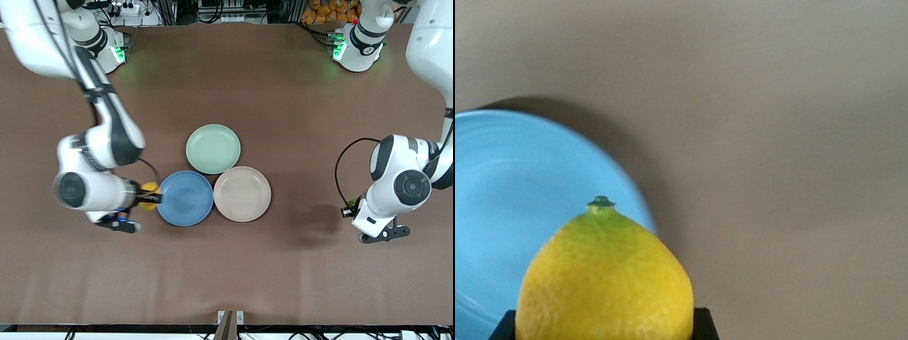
> What's the distance to the lemon at [604, 316] from the camera position?
A. 0.035 meters B. 0.233 meters C. 0.065 meters D. 0.124 meters
D
> Guess how far the blue plate at [484, 222] is from the lens.
A. 0.139 meters B. 0.310 meters C. 0.207 meters
B
> How far is the lemon at [604, 316] from the blue plate at [484, 222]?
A. 0.055 meters B. 0.225 meters C. 0.112 meters
B
> What's the depth of point [744, 35] in this frame?
A. 0.261 meters B. 0.134 meters
A
> Q: distance between point [494, 143] and point [645, 295]?
A. 0.043 meters B. 0.120 meters C. 0.072 meters D. 0.200 meters
D
> Of point [595, 314] and point [480, 224], which is a longer way from the camera?
A. point [480, 224] B. point [595, 314]
A
> distance from camera to point [459, 333]?
A. 0.578 meters B. 0.330 meters
B
